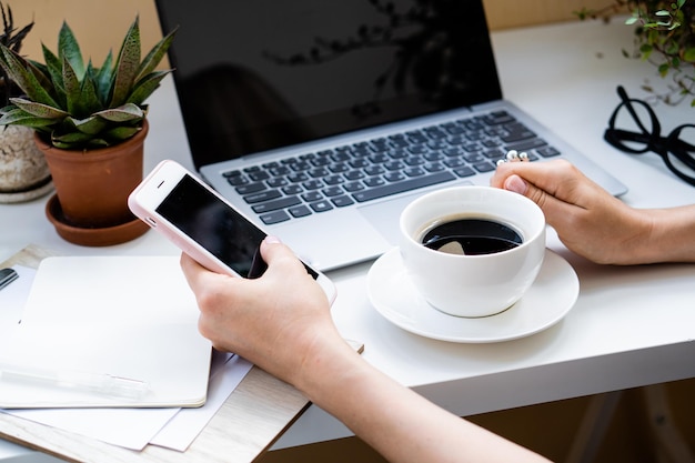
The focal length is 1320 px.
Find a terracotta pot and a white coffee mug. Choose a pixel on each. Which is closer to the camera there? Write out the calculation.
Terracotta pot: at (94, 183), depth: about 100.8 cm
White coffee mug: at (473, 270), depth: about 86.6 cm
Depths: 86.6 < 100.8
Closer to the camera: white coffee mug
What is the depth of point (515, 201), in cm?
92.2
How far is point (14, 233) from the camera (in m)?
1.05
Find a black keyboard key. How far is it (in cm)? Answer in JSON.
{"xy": [403, 185], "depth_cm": 106.9}
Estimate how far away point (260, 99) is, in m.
1.14
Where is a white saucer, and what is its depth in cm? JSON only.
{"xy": [479, 329], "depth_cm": 89.4}
